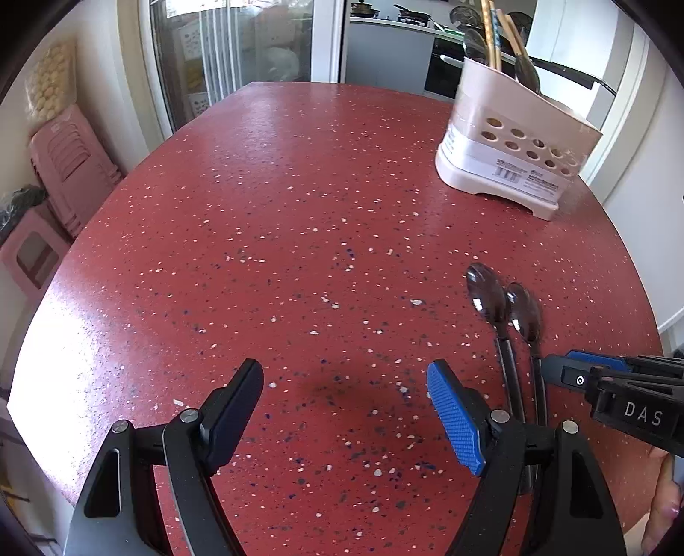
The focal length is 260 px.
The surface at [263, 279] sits 6.5 in from the camera.
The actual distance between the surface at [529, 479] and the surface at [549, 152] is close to 10.6 in.
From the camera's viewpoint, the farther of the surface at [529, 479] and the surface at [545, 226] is the surface at [545, 226].
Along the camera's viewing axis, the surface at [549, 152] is 6.5 in out.
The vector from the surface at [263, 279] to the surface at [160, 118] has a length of 40.7 in.
